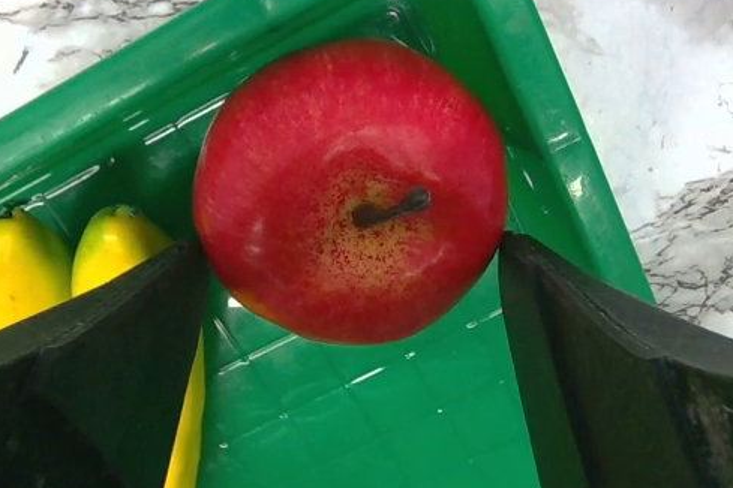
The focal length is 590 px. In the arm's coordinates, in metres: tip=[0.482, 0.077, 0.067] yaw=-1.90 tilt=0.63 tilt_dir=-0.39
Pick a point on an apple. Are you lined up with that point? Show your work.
Apple: pixel (350, 199)
Going straight down, the gripper lands at: (356, 250)
Error right in the image ≈ -0.001 m
Error up in the image ≈ 0.020 m
Image right, in the arm's axes = (cos(yaw), sin(yaw)) = (cos(-1.90), sin(-1.90)) = (-0.323, -0.946)
Image up, in the arm's axes = (-sin(yaw), cos(yaw)) = (0.946, -0.323)
Move = error right × image right + error up × image up = -0.001 × (-0.323, -0.946) + 0.020 × (0.946, -0.323) = (0.019, -0.006) m
New position = tip + move = (0.482, 0.077) + (0.019, -0.006) = (0.501, 0.071) m
Distance to move = √(0.019² + (-0.006)²) = 0.01992 m
Lined up (within 0.02 m)? 0.01992 < 0.02, so yes
